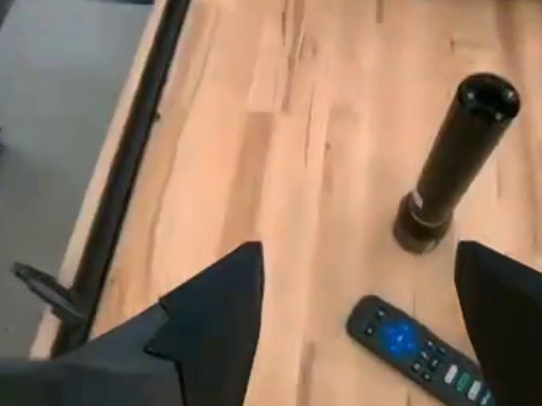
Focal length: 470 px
### Depth reading at point [356, 307]? Answer in a sentence.
Measured from the camera, point [356, 307] is 399 mm away.

### What's the distance from my viewpoint to point [107, 351]? Answer in a sentence.
Looking through the camera, point [107, 351] is about 62 mm away.

### Going by depth from the camera, is point [194, 150] the nearer one relative to point [429, 192]?
nope

### Give me the depth of point [440, 223]. Answer in a sentence.
The camera sees point [440, 223] at a depth of 382 mm.

